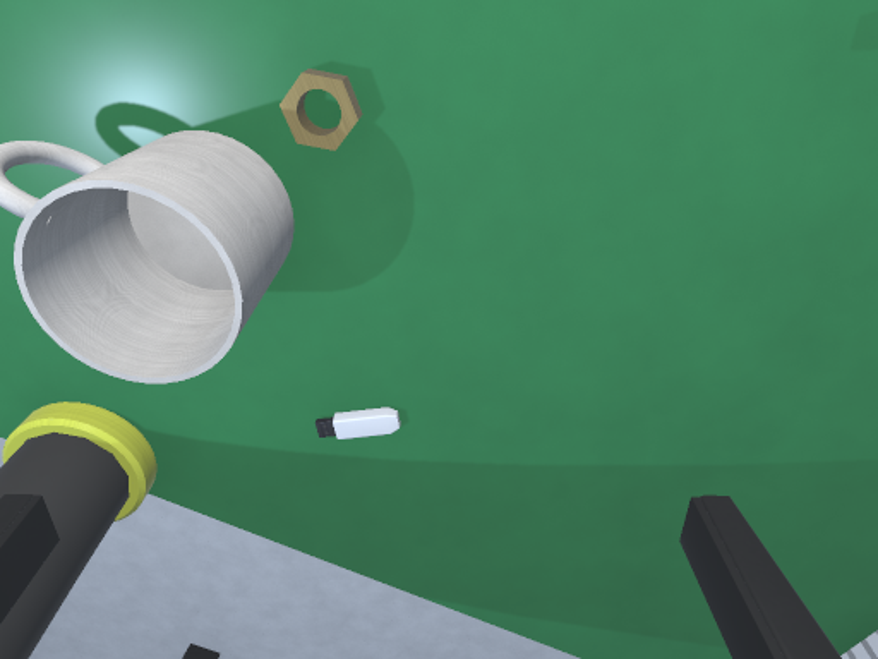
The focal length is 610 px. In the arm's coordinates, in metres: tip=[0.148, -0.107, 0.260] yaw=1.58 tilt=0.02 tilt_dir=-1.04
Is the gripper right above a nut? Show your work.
Nut: at (300, 117)
Spot straight below the gripper: (425, 149)
Offset right in the image ~ -0.059 m
Offset up in the image ~ 0.017 m
Image right, in the arm's axes = (cos(yaw), sin(yaw)) = (cos(1.58), sin(1.58)) = (-0.009, 1.000)
Image up, in the arm's axes = (-sin(yaw), cos(yaw)) = (-1.000, -0.009)
Move = offset right * image right + offset up * image up = -0.059 * (-0.009, 1.000) + 0.017 * (-1.000, -0.009) = (-0.016, -0.059) m
New position = tip + move = (0.148, -0.107) + (-0.016, -0.059) = (0.132, -0.166) m
Distance to move = sqrt((-0.016)**2 + (-0.059)**2) = 0.061 m
Lined up (within 0.02 m)? 0.061 >= 0.02, so no
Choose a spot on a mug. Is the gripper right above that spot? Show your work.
Mug: at (148, 256)
Spot straight below the gripper: (425, 149)
Offset right in the image ~ -0.152 m
Offset up in the image ~ -0.058 m
Image right, in the arm's axes = (cos(yaw), sin(yaw)) = (cos(1.58), sin(1.58)) = (-0.009, 1.000)
Image up, in the arm's axes = (-sin(yaw), cos(yaw)) = (-1.000, -0.009)
Move = offset right * image right + offset up * image up = -0.152 * (-0.009, 1.000) + (-0.058) * (-1.000, -0.009) = (0.059, -0.151) m
New position = tip + move = (0.148, -0.107) + (0.059, -0.151) = (0.207, -0.258) m
Distance to move = sqrt(0.059**2 + (-0.151)**2) = 0.162 m
Lined up (within 0.02 m)? 0.162 >= 0.02, so no
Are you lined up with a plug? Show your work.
Plug: at (359, 423)
Spot straight below the gripper: (425, 149)
Offset right in the image ~ -0.043 m
Offset up in the image ~ -0.166 m
Image right, in the arm's axes = (cos(yaw), sin(yaw)) = (cos(1.58), sin(1.58)) = (-0.009, 1.000)
Image up, in the arm's axes = (-sin(yaw), cos(yaw)) = (-1.000, -0.009)
Move = offset right * image right + offset up * image up = -0.043 * (-0.009, 1.000) + (-0.166) * (-1.000, -0.009) = (0.166, -0.042) m
New position = tip + move = (0.148, -0.107) + (0.166, -0.042) = (0.314, -0.149) m
Distance to move = sqrt(0.166**2 + (-0.042)**2) = 0.171 m
Lined up (within 0.02 m)? 0.171 >= 0.02, so no
